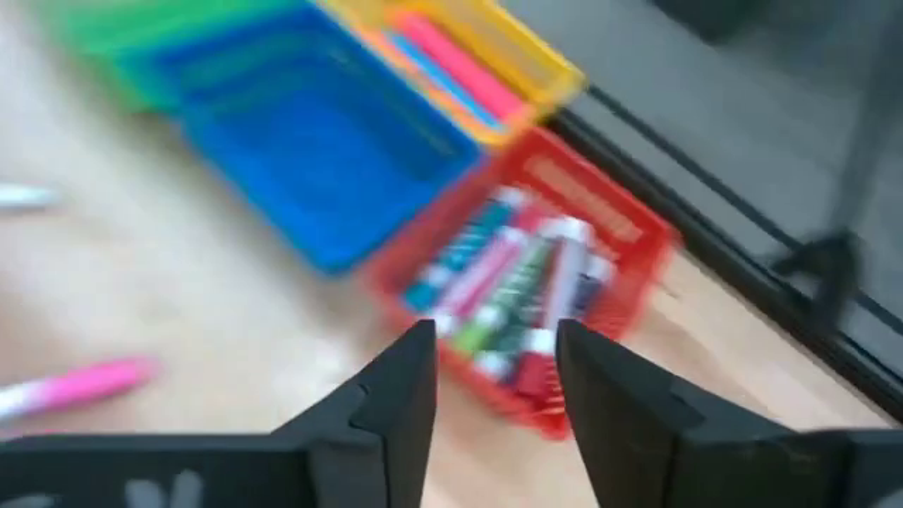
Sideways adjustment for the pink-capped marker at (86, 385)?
With respect to the gripper tips, the lateral displacement of the pink-capped marker at (86, 385) is 16.9 cm left.
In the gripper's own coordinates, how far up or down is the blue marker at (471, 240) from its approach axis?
The up/down move of the end effector in its own frame that lines it up with the blue marker at (471, 240) is 3.1 cm down.
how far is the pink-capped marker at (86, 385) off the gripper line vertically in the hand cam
The TCP, moving up or down in the tool frame to center on the pink-capped marker at (86, 385), needs to go 6.5 cm down.
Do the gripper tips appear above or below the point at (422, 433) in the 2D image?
The gripper tips appear above the point at (422, 433) in the 2D image.
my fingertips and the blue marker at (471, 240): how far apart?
The blue marker at (471, 240) sits 16.6 cm from the gripper's fingertips.
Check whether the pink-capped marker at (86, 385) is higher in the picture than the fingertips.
No.
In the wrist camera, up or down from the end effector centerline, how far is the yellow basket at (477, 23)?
The gripper's vertical error to the yellow basket, expressed in its own frame, is 9.9 cm up.
